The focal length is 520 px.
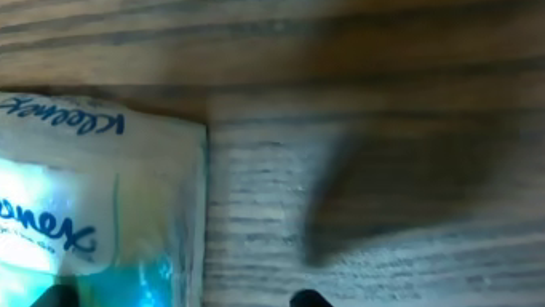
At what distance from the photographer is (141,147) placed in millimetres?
85

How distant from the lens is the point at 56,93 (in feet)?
0.31

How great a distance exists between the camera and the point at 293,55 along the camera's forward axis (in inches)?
3.38

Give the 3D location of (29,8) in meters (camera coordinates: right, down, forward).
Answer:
(-0.044, -0.026, 0.087)

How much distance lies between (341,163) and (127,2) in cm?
4.7

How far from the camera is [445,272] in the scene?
4.08 inches

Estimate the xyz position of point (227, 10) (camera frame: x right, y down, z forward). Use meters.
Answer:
(-0.007, -0.023, 0.083)

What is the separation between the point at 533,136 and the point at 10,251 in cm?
8.8

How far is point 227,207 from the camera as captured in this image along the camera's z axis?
0.10 metres

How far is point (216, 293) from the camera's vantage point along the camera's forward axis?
4.55 inches

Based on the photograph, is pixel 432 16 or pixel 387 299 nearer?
pixel 432 16

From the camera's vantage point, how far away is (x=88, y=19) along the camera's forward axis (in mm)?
87

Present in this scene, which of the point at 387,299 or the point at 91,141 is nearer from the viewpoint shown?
the point at 91,141

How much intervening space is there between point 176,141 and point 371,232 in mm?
41

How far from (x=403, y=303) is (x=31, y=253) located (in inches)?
2.83

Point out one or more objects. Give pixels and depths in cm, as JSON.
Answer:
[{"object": "tissue pack", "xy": [35, 207], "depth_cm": 8.0}]

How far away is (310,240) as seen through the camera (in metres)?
0.10
